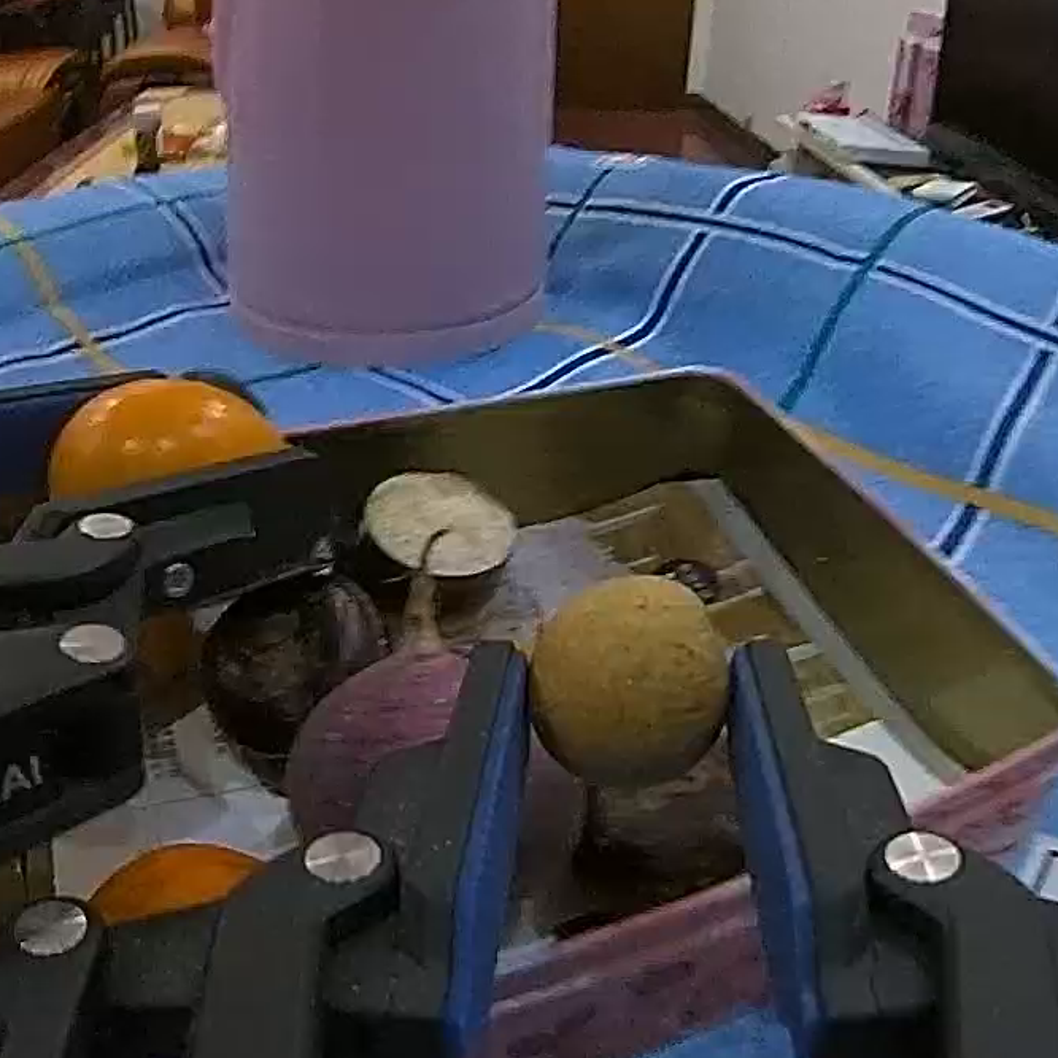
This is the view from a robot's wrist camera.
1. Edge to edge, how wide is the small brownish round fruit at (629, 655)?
2.4 centimetres
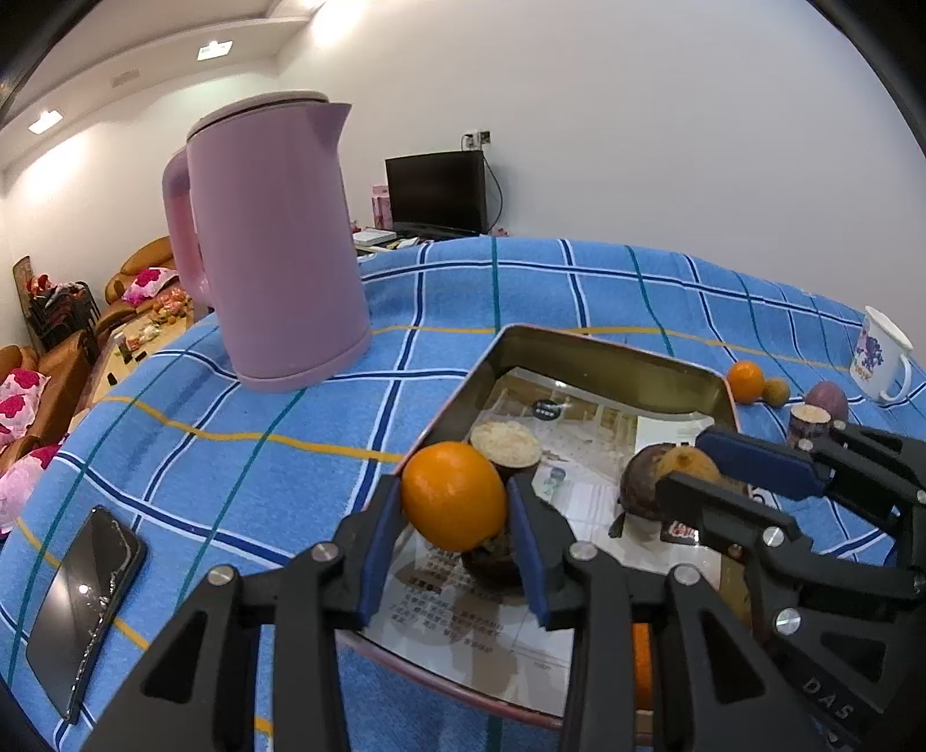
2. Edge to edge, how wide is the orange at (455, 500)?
3.4 centimetres
